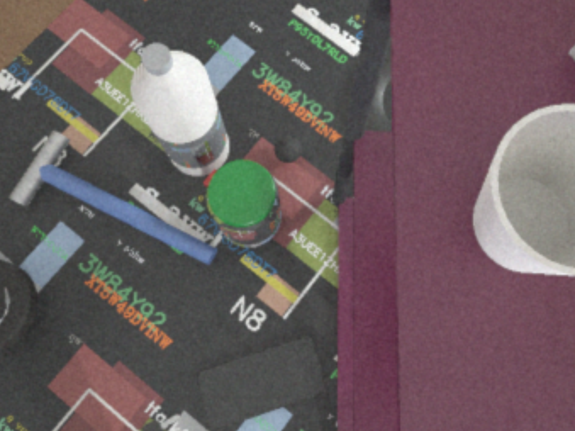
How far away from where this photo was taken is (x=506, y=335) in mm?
348

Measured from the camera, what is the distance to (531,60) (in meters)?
0.379

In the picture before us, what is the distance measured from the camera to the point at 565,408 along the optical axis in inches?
13.42

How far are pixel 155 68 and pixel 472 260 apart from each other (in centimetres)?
44.6

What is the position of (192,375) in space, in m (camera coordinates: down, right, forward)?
(0.211, -0.125, 0.938)

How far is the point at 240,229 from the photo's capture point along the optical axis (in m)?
0.843

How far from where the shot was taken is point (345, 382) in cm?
92.2

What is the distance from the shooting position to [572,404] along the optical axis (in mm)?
341

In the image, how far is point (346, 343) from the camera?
3.056 feet

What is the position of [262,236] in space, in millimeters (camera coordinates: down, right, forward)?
(27, -33, 912)

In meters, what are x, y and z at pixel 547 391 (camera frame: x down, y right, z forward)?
(0.088, 0.130, 0.343)

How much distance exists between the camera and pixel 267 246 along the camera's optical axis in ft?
3.183

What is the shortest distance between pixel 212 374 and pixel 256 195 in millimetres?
258

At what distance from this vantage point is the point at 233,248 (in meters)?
0.971
